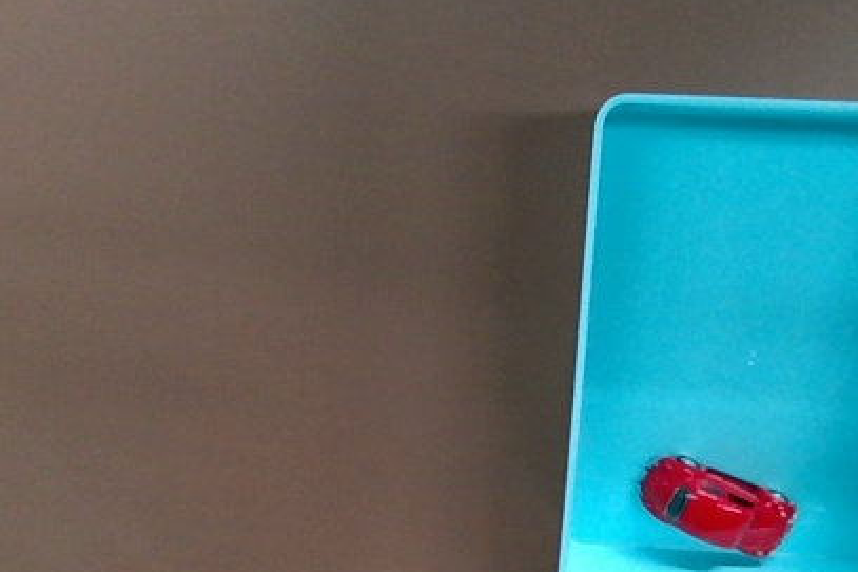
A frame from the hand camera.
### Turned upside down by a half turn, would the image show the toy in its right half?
no

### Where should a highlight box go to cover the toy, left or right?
right

